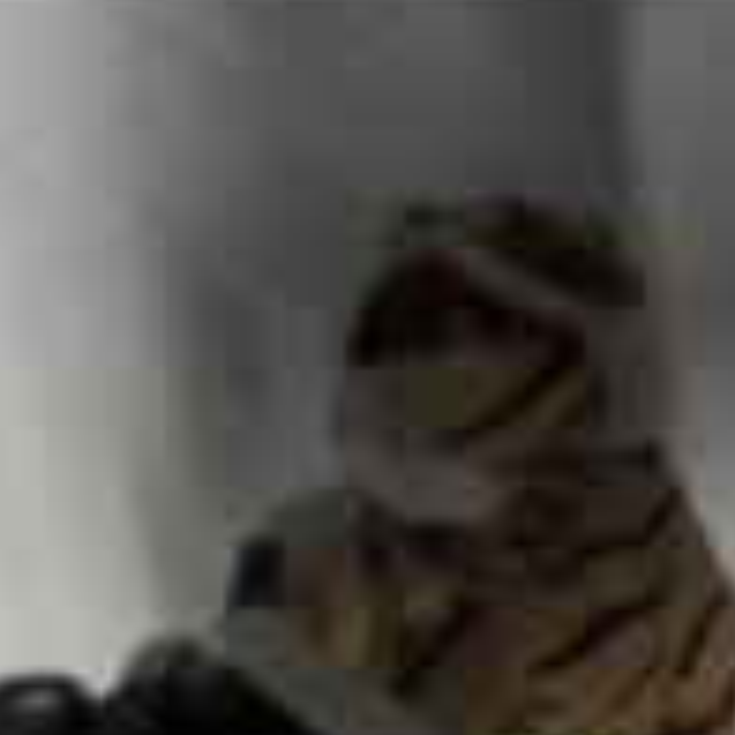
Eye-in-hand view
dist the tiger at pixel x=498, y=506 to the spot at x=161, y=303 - 9.2 cm
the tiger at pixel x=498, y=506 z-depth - 15.0 cm
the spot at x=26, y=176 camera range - 19.5 cm
